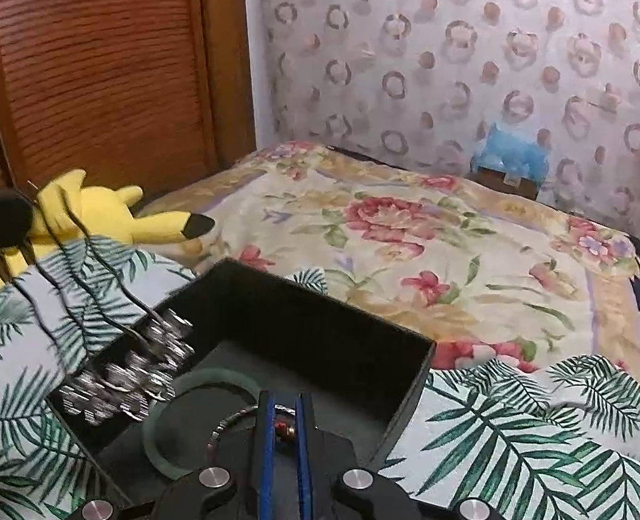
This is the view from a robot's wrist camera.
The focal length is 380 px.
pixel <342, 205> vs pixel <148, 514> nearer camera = pixel <148, 514>
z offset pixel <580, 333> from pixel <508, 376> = 13 cm
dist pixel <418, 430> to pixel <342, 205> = 93 cm
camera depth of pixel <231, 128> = 140 cm
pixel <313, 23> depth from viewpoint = 178 cm
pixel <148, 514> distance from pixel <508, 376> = 55 cm
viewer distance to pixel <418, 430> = 18 cm
